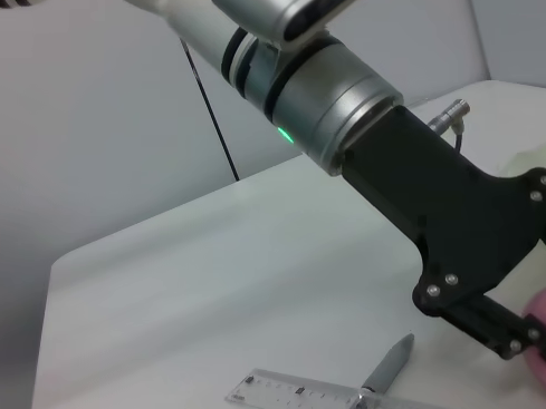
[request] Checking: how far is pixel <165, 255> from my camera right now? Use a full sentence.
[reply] Along the camera's viewing axis, pixel <165, 255> is 69.8 cm out.
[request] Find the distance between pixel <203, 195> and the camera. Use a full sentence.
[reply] The depth of pixel <203, 195> is 83.3 cm.
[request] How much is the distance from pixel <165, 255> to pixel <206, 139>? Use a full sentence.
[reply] The estimated distance from pixel <206, 139> to pixel <165, 255> is 19.7 cm.
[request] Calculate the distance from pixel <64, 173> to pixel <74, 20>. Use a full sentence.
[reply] Pixel <64, 173> and pixel <74, 20> are 17.4 cm apart.
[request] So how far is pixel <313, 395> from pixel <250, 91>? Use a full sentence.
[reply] A string stretched from pixel <313, 395> to pixel <250, 91> would measure 18.7 cm.
